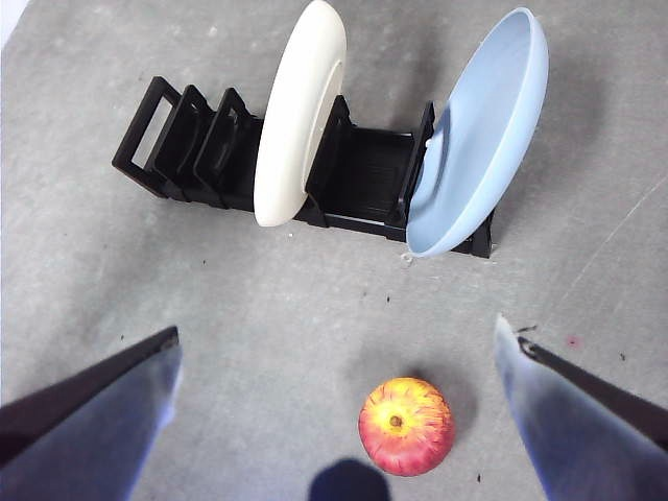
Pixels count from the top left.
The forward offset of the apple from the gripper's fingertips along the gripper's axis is 159 millimeters.
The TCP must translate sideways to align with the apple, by 47 millimeters to the right.
